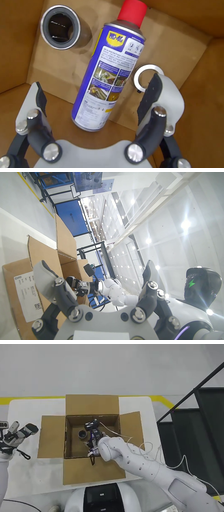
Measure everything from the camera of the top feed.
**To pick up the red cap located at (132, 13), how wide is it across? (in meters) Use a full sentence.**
In reality, the red cap located at (132, 13) is 0.031 meters wide.

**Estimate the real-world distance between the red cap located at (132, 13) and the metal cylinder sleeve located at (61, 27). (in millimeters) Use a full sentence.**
The red cap located at (132, 13) and the metal cylinder sleeve located at (61, 27) are 99 millimeters apart.

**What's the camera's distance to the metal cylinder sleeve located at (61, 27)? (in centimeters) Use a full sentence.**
Seen from the camera, the metal cylinder sleeve located at (61, 27) lies at a depth of 15.5 centimeters.

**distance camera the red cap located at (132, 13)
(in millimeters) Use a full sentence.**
Along the camera's viewing axis, the red cap located at (132, 13) is 136 millimeters out.

